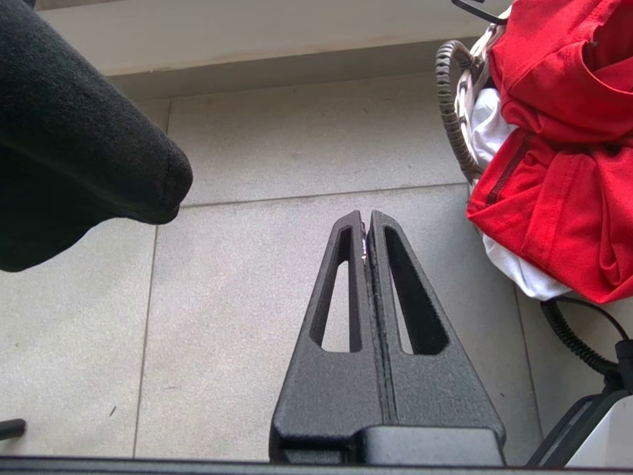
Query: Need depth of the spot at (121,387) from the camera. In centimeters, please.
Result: Around 70.3 cm.
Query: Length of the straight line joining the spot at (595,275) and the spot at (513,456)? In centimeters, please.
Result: roughly 39.2 cm
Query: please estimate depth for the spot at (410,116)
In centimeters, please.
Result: It's 80.0 cm away.
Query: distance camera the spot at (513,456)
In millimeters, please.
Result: 589 mm from the camera.
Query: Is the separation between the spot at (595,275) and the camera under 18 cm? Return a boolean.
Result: false
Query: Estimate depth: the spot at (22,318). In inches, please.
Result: Close to 30.4 in.
